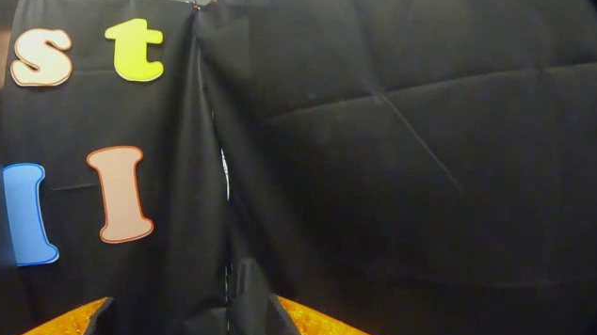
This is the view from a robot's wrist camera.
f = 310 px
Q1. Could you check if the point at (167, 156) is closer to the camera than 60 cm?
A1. no

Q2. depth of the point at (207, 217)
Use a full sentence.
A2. The image puts the point at (207, 217) at a depth of 79.6 cm.

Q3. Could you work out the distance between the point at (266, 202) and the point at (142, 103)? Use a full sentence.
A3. The vector from the point at (266, 202) to the point at (142, 103) has a length of 47.3 cm.

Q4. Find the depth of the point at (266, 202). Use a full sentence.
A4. From the viewpoint of this photo, the point at (266, 202) is 72.6 cm away.

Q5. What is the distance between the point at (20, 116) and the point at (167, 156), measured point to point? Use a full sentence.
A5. The distance separating the point at (20, 116) and the point at (167, 156) is roughly 43.2 cm.

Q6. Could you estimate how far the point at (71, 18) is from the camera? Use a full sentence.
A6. Measured from the camera, the point at (71, 18) is 61.1 cm away.

